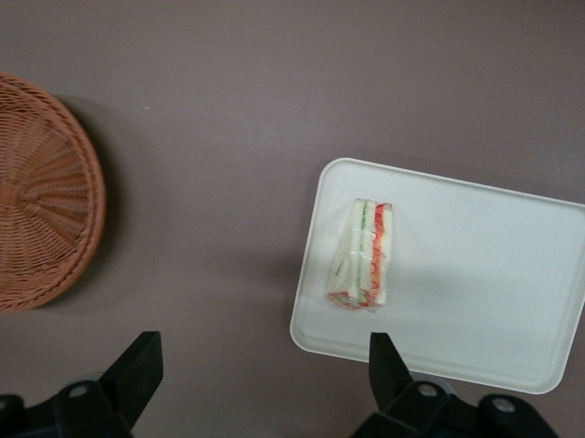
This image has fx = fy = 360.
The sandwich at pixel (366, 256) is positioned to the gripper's right.
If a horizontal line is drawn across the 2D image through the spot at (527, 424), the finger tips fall above it.
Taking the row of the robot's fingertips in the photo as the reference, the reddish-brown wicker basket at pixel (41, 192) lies above it.
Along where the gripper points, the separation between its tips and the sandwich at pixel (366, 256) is 0.240 metres.
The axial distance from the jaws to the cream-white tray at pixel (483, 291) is 0.300 metres.
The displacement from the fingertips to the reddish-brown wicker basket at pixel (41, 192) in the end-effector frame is 0.317 metres to the left, 0.042 metres up and 0.310 metres forward.
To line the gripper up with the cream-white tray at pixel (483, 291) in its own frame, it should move 0.269 metres to the right and 0.091 metres down.
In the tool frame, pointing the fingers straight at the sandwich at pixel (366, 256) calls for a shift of 0.095 metres to the right and 0.026 metres down.
